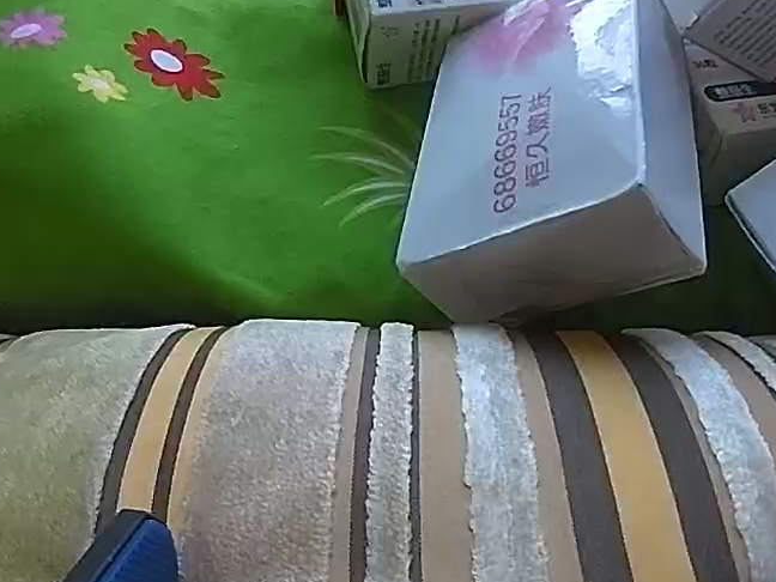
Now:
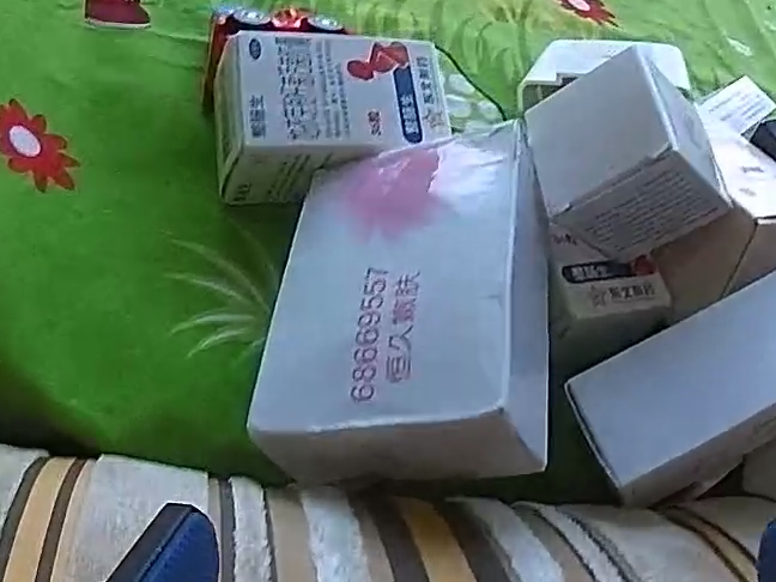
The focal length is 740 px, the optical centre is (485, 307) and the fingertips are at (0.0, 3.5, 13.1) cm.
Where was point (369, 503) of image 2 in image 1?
[525, 331]
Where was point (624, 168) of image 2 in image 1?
out of view
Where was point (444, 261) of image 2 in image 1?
[573, 74]
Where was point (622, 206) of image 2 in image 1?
[748, 10]
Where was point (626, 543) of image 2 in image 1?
out of view
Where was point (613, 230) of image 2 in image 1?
[748, 39]
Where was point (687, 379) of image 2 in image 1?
out of view
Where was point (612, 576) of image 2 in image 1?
out of view
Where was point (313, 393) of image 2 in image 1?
[458, 217]
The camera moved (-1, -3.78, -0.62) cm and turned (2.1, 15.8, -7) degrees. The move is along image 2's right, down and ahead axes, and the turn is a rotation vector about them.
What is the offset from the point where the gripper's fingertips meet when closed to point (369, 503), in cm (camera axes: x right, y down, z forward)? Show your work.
Same point in image 1: (525, 331)
Lens distortion: small
Without the rotation = (525, 331) rotated by (-2.1, -15.8, 7) degrees = (313, 351)
Disparity in y = 351 - 503 = -152 px
Pixels from centre = 351 - 307 = 44 px
Depth = (focal length · move down - pixels from centre · move ahead) / disparity = (740 · (-3.78) - 44 · (-0.62)) / (-152) = (-2797.2 - (-27.28)) / (-152) = -2769.92 / (-152) = 18.2 cm
Right of the camera ≈ -2.9 cm
Down from the camera ≈ 5.0 cm
Offset = (right, down, depth) - fingertips = (-2.9, 5.0, 18.2) - (0.0, 3.5, 13.1) = (-2.9, 1.5, 5.1) cm
If I closed now, would that point be between the fingertips? no
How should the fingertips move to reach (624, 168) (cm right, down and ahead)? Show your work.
Same point in image 1: out of view, so can't triangulate
Depth ≈ 18.6 cm
Right of the camera ≈ 3.6 cm
Down from the camera ≈ -3.6 cm
Offset = (right, down, depth) - fingertips = (3.6, -3.6, 18.6) - (0.0, 3.5, 13.1) = (3.6, -7.1, 5.5) cm
If I closed now, would that point be between the fingertips? no
